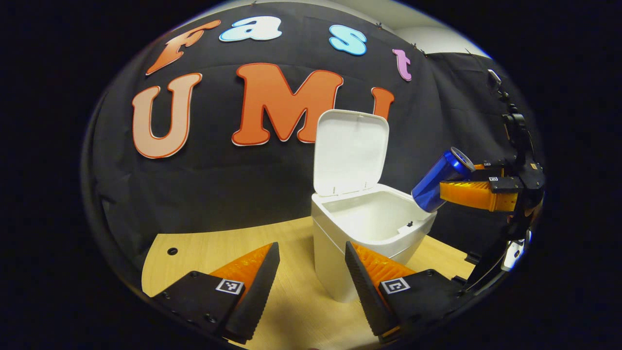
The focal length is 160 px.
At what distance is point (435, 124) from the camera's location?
0.684m

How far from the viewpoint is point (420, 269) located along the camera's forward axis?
0.334 metres

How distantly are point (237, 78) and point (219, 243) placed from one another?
63.3 cm

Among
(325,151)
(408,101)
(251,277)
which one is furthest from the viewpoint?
(408,101)

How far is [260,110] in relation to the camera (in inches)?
15.92

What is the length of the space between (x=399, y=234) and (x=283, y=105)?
1.546 feet

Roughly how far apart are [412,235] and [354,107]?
52.6 centimetres

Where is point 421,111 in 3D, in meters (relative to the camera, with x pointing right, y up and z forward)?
(0.641, 0.446, 0.650)

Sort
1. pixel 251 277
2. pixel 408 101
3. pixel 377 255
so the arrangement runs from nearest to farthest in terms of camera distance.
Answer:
pixel 251 277 → pixel 377 255 → pixel 408 101

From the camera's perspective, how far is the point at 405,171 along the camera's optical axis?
773mm

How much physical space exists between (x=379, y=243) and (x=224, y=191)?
0.487m

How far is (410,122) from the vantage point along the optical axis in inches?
26.52

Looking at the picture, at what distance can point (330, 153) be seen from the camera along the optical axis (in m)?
0.301

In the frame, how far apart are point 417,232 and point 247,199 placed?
515mm

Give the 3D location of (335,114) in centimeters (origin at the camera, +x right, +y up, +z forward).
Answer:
(4.6, 13.7, 26.9)

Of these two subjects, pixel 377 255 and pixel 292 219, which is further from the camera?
pixel 292 219

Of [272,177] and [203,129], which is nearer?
[203,129]

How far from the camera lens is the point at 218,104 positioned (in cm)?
34.6

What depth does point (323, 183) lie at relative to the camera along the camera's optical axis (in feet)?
1.049

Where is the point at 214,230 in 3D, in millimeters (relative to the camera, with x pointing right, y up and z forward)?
(-394, -239, 512)

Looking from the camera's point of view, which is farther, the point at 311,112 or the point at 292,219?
the point at 292,219

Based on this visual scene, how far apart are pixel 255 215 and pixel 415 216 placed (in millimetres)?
533

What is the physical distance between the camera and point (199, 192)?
430mm
